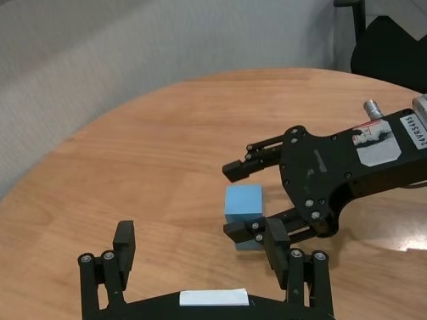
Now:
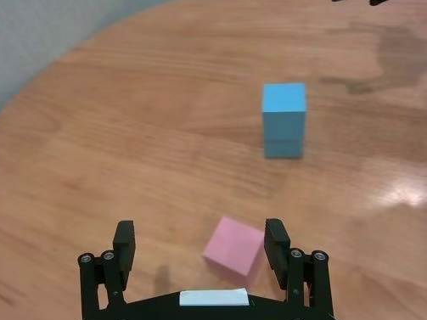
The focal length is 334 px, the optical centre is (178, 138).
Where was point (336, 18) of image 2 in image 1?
[301, 105]
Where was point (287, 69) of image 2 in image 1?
hidden
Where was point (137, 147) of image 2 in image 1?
hidden
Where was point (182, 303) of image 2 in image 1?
on the gripper
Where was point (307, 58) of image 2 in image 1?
hidden
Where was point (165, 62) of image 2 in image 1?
[149, 152]
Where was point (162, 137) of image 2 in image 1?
[144, 230]
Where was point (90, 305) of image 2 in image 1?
on the gripper
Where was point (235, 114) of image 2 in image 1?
[210, 204]
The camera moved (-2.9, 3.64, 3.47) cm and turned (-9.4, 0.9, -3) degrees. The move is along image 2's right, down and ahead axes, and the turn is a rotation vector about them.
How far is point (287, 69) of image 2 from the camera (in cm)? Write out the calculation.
Match in image 1: hidden, so can't triangulate
Depth ≈ 35.0 cm
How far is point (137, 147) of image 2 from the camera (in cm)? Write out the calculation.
Match in image 1: hidden, so can't triangulate
Depth ≈ 32.5 cm
